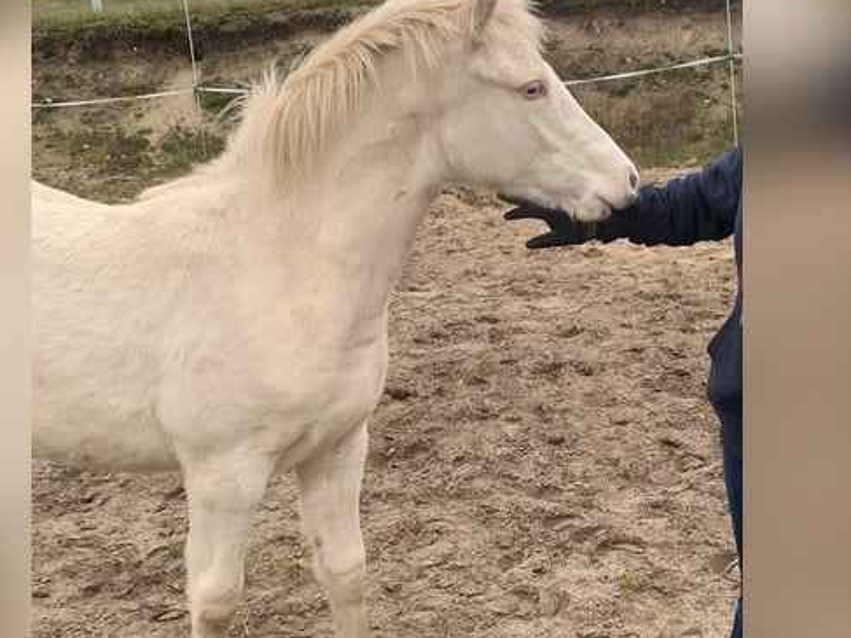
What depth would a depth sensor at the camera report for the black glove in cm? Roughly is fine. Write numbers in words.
two hundred twenty-five centimetres
